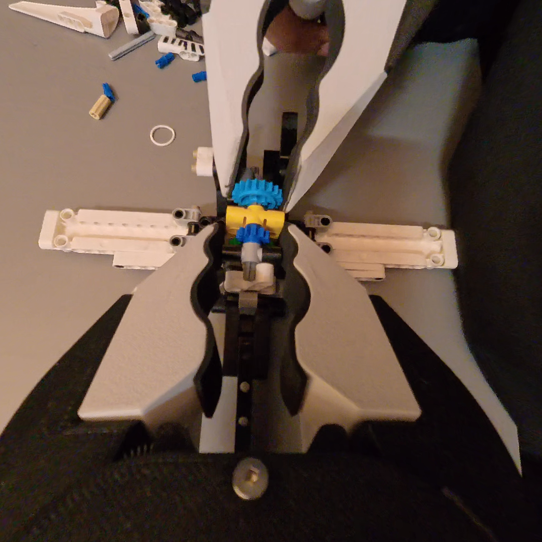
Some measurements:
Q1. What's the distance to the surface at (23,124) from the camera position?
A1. around 205 millimetres

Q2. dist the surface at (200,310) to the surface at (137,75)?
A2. around 222 millimetres

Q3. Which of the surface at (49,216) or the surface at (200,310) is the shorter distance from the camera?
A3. the surface at (200,310)

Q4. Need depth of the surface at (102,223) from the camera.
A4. around 181 millimetres

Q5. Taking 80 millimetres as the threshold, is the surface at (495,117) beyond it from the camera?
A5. yes

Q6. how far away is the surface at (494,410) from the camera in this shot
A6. around 175 millimetres

